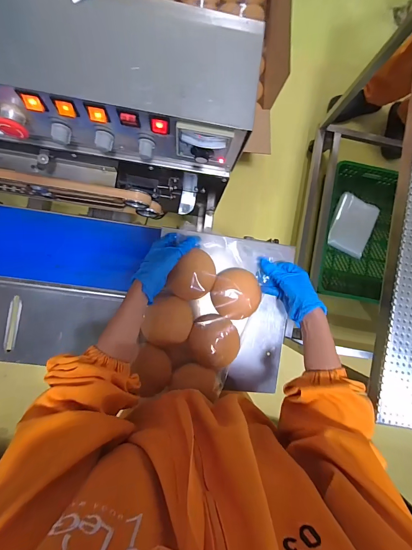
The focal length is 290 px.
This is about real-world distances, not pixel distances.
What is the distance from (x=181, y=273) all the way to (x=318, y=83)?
4.632 feet

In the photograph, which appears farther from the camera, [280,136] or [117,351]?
[280,136]

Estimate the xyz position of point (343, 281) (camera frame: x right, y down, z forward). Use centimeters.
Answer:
(62.4, 3.0, 129.5)

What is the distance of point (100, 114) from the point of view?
13.91 inches

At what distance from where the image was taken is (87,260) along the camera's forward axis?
3.038 ft

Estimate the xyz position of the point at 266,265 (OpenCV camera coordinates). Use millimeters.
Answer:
(120, -19, 565)

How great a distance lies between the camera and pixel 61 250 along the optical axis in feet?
2.93

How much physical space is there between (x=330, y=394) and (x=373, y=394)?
0.23m

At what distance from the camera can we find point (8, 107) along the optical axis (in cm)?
37.0

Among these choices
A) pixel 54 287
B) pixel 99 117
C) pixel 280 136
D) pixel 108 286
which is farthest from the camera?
pixel 280 136

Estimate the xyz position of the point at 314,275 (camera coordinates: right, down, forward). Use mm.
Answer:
(468, 4, 1236)

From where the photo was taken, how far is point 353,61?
4.833 ft

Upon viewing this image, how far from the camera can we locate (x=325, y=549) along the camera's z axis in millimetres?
225

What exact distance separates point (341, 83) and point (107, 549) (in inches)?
74.14

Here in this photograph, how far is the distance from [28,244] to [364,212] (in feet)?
4.54

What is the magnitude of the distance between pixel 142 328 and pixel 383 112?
1.67 metres

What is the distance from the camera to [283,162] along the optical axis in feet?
4.57

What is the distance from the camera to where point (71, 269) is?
91.2 cm

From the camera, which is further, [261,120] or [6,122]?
[261,120]

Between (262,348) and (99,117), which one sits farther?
(262,348)

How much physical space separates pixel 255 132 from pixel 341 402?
3.193 feet

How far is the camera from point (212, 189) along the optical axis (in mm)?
683

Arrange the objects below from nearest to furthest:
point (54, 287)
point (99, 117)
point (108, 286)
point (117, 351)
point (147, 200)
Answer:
point (99, 117)
point (117, 351)
point (147, 200)
point (54, 287)
point (108, 286)
